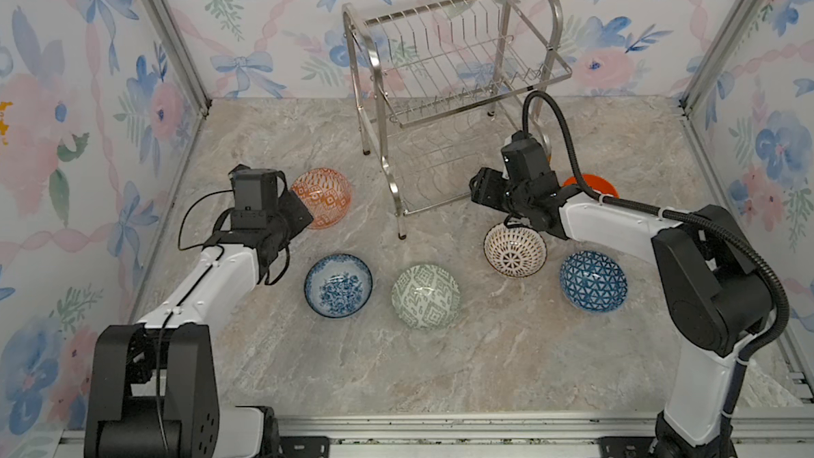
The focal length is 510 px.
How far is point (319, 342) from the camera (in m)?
0.872
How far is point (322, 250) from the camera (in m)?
0.985
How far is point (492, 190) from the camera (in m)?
0.887
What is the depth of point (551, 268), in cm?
95.6
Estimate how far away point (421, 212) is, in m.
0.941
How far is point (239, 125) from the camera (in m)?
1.187
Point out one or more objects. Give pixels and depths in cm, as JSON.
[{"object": "green pattern bowl", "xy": [432, 304], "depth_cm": 90.3}]
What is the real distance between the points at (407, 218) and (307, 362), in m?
0.297
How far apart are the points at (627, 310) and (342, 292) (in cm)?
51.0
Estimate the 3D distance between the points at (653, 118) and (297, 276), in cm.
87.3
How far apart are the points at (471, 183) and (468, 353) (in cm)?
30.0
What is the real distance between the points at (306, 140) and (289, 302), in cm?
38.0
